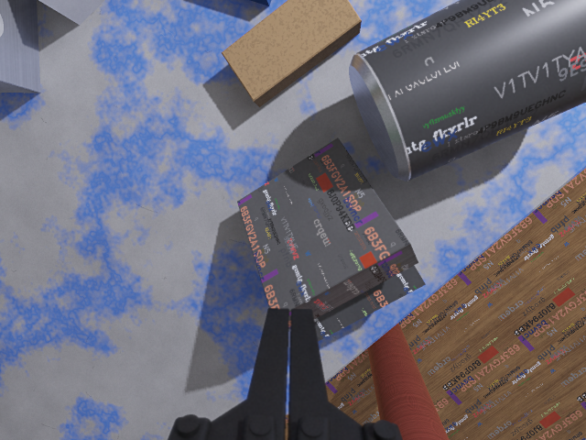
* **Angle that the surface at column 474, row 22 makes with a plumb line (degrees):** 61 degrees
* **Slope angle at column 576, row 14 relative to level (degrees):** 0 degrees
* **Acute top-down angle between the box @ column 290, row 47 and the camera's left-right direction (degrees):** 34 degrees
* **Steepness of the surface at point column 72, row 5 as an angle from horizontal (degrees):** 90 degrees
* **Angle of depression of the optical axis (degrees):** 80 degrees
